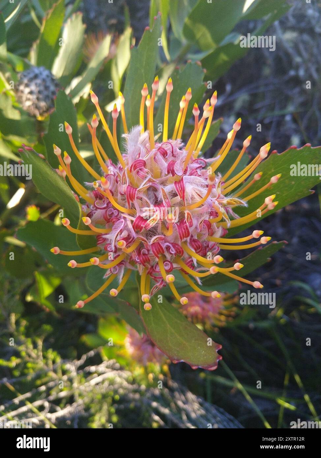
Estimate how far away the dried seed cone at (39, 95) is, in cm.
25.4
